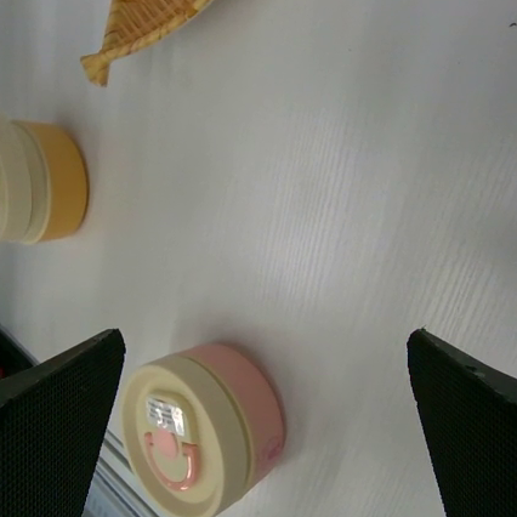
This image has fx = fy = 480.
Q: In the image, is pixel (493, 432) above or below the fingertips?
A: Below.
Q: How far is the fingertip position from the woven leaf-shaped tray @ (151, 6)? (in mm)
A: Roughly 286 millimeters.
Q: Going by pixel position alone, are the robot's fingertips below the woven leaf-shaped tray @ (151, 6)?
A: Yes.
